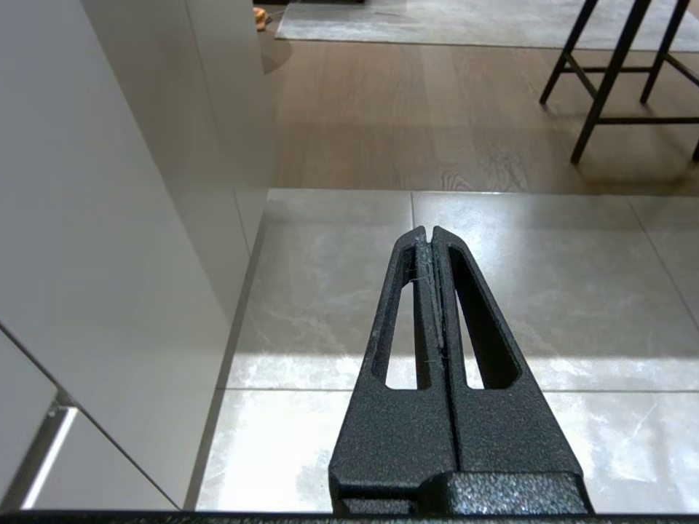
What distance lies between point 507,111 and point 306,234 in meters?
0.934

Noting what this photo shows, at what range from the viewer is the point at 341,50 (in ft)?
6.683

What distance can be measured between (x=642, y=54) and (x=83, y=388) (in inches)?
96.21

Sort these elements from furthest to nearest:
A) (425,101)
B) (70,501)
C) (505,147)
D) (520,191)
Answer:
(425,101) → (505,147) → (520,191) → (70,501)

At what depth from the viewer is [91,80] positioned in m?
0.445

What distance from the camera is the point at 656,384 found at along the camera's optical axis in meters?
0.886

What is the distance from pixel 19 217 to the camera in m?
0.365

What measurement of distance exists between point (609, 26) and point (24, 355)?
2.712 metres

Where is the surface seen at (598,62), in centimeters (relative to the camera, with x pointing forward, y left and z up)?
(193.6, -106.3, 85.3)

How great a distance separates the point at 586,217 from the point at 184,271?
105.3cm

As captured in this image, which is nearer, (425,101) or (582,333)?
(582,333)

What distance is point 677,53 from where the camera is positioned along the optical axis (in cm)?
199.7

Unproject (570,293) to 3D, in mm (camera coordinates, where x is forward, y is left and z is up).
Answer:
(1056, -516, -75)

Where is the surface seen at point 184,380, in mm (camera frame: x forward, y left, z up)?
(682, 231, -168)

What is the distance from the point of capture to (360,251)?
1.166 meters

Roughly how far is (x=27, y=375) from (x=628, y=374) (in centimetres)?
97.6

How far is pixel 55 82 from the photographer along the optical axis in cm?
39.8

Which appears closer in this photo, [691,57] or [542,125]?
[542,125]

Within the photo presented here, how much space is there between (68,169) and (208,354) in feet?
1.400

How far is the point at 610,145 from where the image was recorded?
1497 mm

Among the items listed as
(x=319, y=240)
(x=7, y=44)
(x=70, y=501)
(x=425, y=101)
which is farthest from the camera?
(x=425, y=101)

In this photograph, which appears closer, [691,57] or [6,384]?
[6,384]

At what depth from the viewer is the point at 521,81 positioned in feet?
5.990
